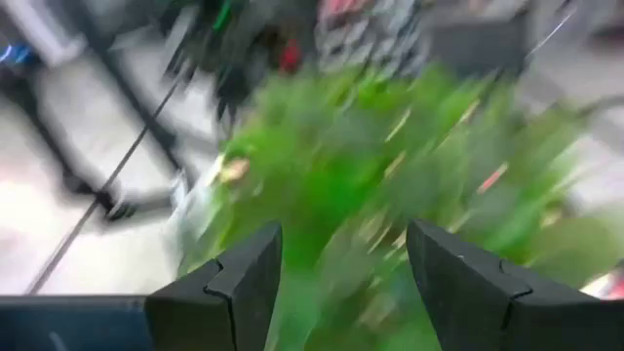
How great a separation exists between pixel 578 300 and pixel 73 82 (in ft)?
22.52

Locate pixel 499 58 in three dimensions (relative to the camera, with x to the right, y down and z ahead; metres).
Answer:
(1.055, -0.670, 1.771)

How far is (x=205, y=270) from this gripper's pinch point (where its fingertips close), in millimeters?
54

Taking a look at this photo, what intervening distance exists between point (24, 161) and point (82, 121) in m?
0.85

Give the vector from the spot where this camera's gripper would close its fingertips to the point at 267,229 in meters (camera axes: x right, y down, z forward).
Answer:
(-0.024, -0.003, -0.015)

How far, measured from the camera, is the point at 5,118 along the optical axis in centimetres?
404.6

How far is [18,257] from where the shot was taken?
2.13 m

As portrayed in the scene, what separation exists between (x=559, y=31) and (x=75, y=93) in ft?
20.63

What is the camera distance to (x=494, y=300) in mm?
62

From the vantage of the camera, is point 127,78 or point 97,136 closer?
point 127,78

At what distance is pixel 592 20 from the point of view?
2560 millimetres

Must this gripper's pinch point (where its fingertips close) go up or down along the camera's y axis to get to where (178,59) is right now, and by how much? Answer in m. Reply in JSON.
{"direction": "up", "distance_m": 0.113}

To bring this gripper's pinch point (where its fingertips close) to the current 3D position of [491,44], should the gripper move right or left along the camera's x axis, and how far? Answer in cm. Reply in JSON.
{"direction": "right", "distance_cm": 99.6}

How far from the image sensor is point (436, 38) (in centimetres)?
193.8

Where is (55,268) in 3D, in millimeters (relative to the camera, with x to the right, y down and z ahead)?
(-1642, 580, 1985)

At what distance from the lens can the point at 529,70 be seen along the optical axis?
2.44 metres

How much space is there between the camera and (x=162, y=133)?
66.2 cm

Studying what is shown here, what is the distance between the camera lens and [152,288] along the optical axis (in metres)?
1.69

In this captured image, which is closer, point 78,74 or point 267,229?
point 267,229

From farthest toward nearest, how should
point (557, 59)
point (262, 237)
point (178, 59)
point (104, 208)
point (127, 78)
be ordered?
1. point (557, 59)
2. point (104, 208)
3. point (127, 78)
4. point (178, 59)
5. point (262, 237)

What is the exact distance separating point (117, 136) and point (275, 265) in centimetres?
391.6

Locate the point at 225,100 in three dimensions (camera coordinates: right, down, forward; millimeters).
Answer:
(-78, -68, 280)

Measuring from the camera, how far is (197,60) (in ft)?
0.85

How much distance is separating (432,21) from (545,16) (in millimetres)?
2018

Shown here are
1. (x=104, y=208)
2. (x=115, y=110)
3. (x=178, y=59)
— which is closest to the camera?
(x=178, y=59)

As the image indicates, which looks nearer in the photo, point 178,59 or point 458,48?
point 178,59

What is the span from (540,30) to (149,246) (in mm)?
3677
